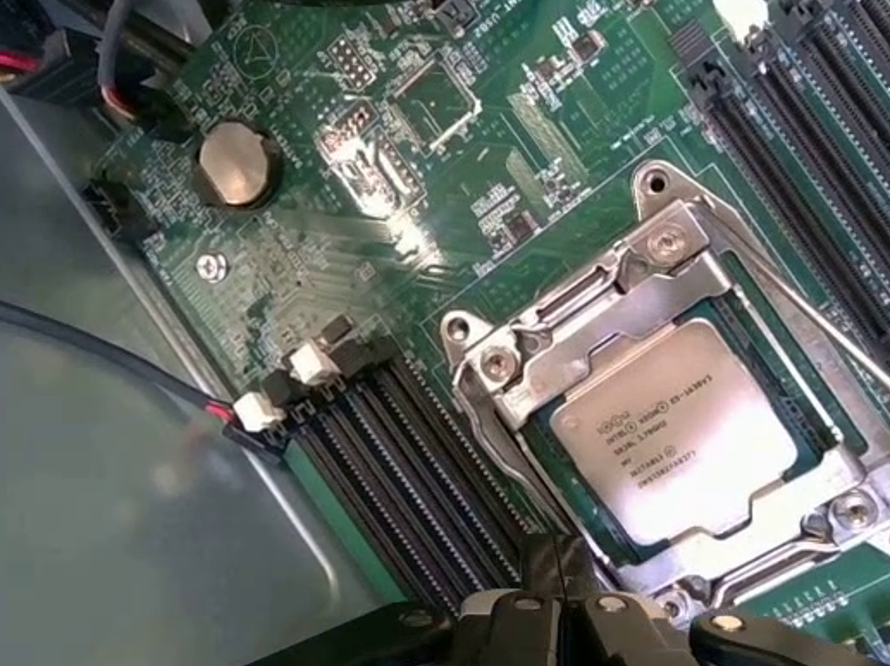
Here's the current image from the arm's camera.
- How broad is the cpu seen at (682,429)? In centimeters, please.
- For the cpu seen at (682,429), the width is 4.3 centimeters.
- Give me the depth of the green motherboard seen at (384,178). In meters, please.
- From the viewpoint of this photo, the green motherboard seen at (384,178) is 0.163 meters away.
